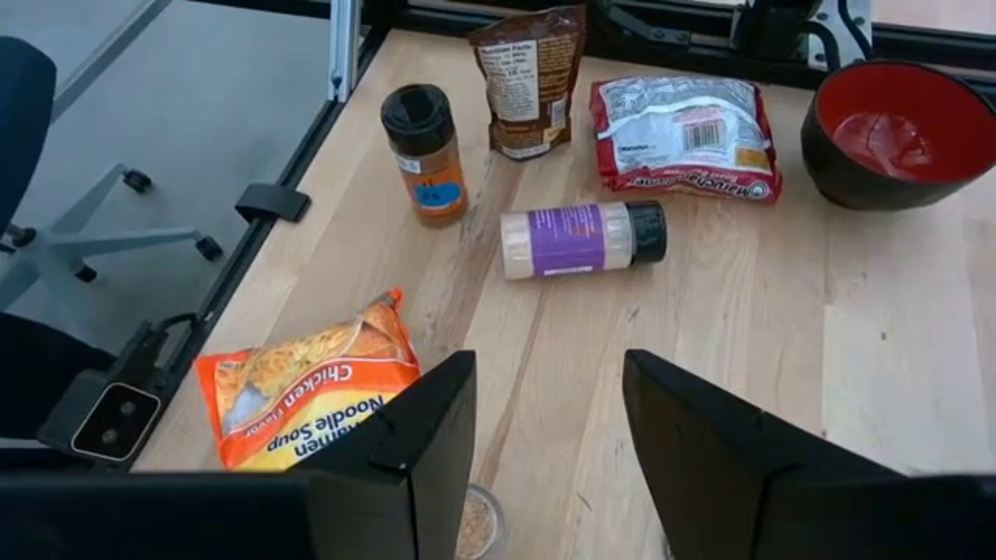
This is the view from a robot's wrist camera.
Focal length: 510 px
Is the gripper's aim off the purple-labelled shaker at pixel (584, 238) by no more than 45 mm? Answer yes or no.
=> no
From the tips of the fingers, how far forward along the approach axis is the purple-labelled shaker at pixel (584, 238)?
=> 23 cm
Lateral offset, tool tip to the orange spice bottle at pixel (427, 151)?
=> left 6 cm
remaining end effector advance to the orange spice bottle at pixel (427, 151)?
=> 24 cm
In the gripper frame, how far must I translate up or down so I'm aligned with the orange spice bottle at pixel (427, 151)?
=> up 2 cm
